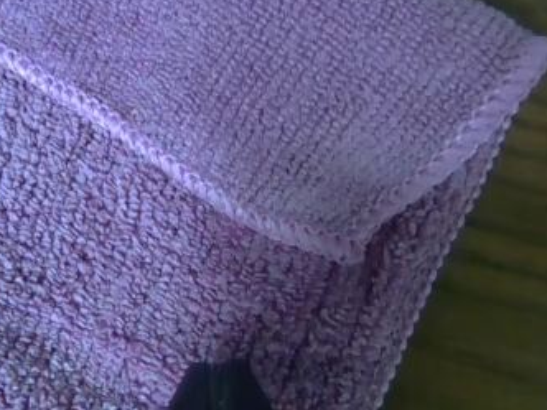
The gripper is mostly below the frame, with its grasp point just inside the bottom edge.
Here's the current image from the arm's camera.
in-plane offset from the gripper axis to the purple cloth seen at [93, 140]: Left: 0.024 metres and up: 0.038 metres
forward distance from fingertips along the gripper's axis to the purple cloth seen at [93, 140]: 0.031 metres
